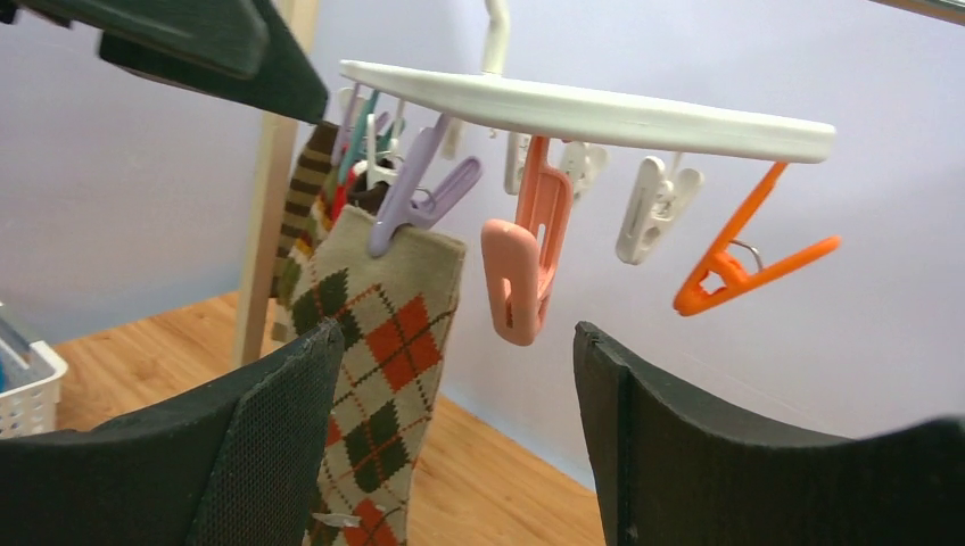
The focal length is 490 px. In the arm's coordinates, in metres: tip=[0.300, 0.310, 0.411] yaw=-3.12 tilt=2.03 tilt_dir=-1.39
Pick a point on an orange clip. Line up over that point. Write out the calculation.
Orange clip: at (517, 262)
Going straight down, the gripper lands at: (458, 334)
Error right in the image ≈ 0.010 m
Error up in the image ≈ 0.005 m
Image right, in the arm's axes = (cos(yaw), sin(yaw)) = (cos(-3.12), sin(-3.12)) = (-1.000, -0.022)
Image up, in the arm's axes = (-sin(yaw), cos(yaw)) = (0.022, -1.000)
Move = error right × image right + error up × image up = 0.010 × (-1.000, -0.022) + 0.005 × (0.022, -1.000) = (-0.010, -0.005) m
New position = tip + move = (0.300, 0.310) + (-0.010, -0.005) = (0.290, 0.305) m
Distance to move = √((-0.010)² + (-0.005)²) = 0.011 m
Already lined up (within 0.02 m)? 0.011 < 0.02, so yes
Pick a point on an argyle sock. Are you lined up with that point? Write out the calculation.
Argyle sock: at (390, 319)
Going straight down, the gripper lands at: (458, 334)
Error right in the image ≈ -0.023 m
Error up in the image ≈ 0.069 m
Image right, in the arm's axes = (cos(yaw), sin(yaw)) = (cos(-3.12), sin(-3.12)) = (-1.000, -0.022)
Image up, in the arm's axes = (-sin(yaw), cos(yaw)) = (0.022, -1.000)
Move = error right × image right + error up × image up = -0.023 × (-1.000, -0.022) + 0.069 × (0.022, -1.000) = (0.025, -0.068) m
New position = tip + move = (0.300, 0.310) + (0.025, -0.068) = (0.325, 0.242) m
Distance to move = √(0.025² + (-0.068)²) = 0.072 m
Lined up (within 0.02 m)? 0.072 ≥ 0.02, so no
